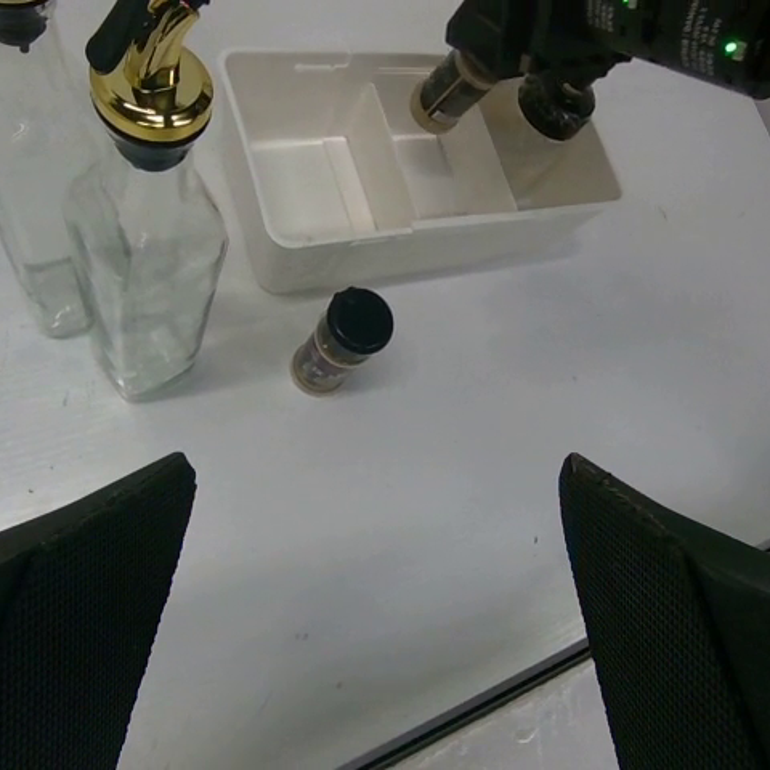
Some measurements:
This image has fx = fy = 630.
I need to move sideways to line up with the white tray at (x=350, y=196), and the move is 35 mm to the left.
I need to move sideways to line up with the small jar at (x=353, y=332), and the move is 21 mm to the left.
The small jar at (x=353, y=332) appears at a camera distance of 361 mm.
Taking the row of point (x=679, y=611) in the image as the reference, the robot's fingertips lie above it.
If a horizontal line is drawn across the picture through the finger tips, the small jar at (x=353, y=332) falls above it.
